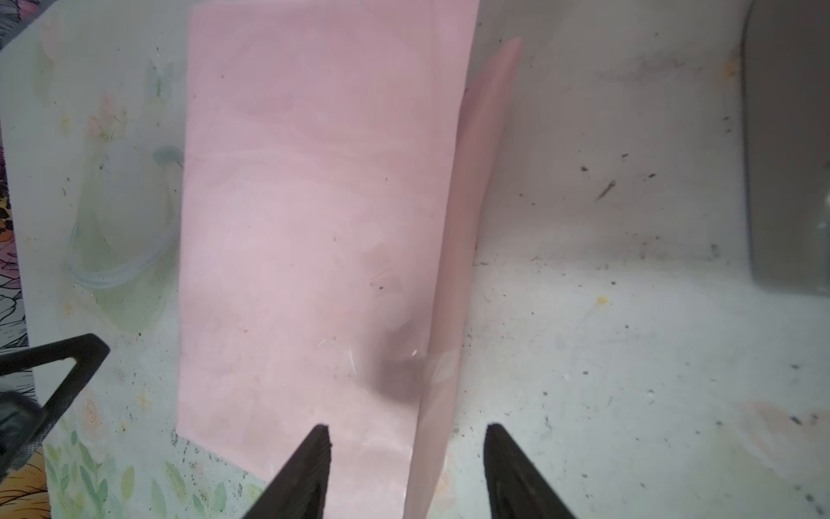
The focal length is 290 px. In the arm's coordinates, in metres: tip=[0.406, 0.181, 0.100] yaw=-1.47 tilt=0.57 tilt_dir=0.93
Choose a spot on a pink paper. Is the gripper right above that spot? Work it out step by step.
Pink paper: pixel (327, 87)
Going straight down, the gripper lands at: (420, 417)
Error right in the image ≈ -0.038 m
Error up in the image ≈ 0.115 m
Image right, in the arm's axes = (cos(yaw), sin(yaw)) = (cos(-1.47), sin(-1.47)) = (0.101, -0.995)
Image up, in the arm's axes = (-sin(yaw), cos(yaw)) = (0.995, 0.101)
Move = error right · image right + error up · image up = -0.038 · (0.101, -0.995) + 0.115 · (0.995, 0.101) = (0.111, 0.049) m
Target = tip + move = (0.406, 0.181) + (0.111, 0.049) = (0.517, 0.230) m
Length of the move = √(0.111² + 0.049²) = 0.121 m
Lined up (within 0.02 m)? 0.121 ≥ 0.02, so no
